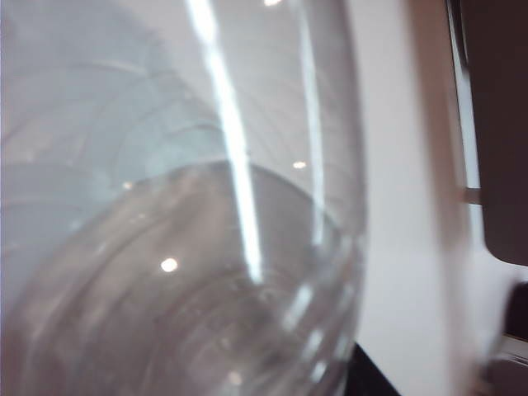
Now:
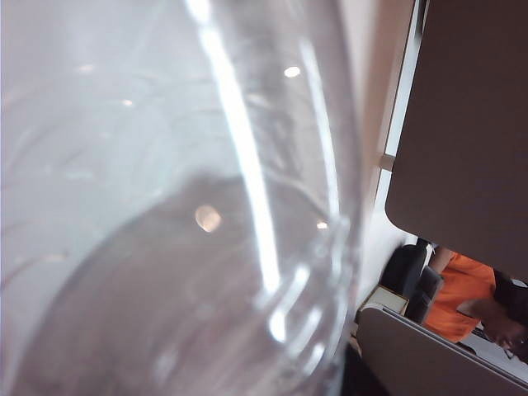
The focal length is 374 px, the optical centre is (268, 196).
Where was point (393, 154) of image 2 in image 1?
[477, 186]
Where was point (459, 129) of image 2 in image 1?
out of view
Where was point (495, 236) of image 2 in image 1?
out of view
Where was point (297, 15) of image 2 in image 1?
[344, 84]
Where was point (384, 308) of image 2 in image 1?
[518, 358]
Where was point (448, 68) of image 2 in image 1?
[505, 92]
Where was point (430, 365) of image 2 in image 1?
out of view
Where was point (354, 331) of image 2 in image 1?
[489, 392]
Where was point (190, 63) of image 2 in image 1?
[264, 143]
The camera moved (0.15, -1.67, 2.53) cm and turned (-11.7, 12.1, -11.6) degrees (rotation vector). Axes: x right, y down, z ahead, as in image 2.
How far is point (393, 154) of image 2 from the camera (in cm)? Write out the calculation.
Same point in image 1: (477, 186)
Lens distortion: small
Without the rotation = (477, 186) rotated by (11.7, -12.1, 11.6) degrees = (391, 145)
Disparity in y = 145 − 154 = -9 px, too small to triangulate
Estimated depth ≈ 57.5 cm
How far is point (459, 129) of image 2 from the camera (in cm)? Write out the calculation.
Same point in image 1: out of view, so can't triangulate
Estimated depth ≈ 45.9 cm
